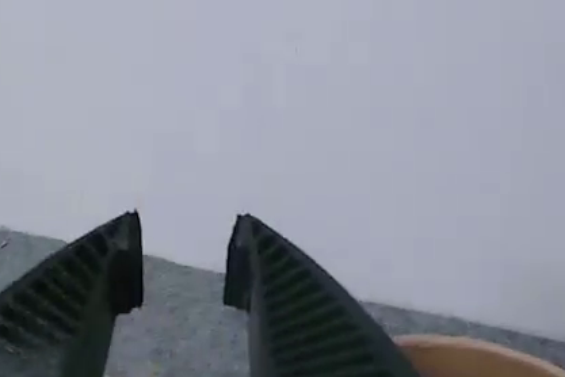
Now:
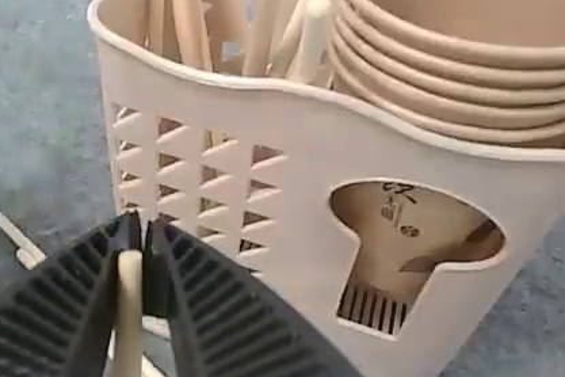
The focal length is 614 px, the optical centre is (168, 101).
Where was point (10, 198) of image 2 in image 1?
out of view
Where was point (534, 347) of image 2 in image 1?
out of view
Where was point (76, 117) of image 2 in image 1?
out of view
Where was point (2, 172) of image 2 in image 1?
out of view
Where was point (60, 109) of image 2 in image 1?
out of view
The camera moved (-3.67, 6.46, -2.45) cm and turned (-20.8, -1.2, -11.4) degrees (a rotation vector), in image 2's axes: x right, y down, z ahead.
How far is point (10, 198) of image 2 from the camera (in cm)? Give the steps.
In image 1: out of view, so can't triangulate
Estimated depth ≈ 32.3 cm
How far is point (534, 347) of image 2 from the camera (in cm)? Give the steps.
In image 1: out of view, so can't triangulate
Estimated depth ≈ 26.1 cm
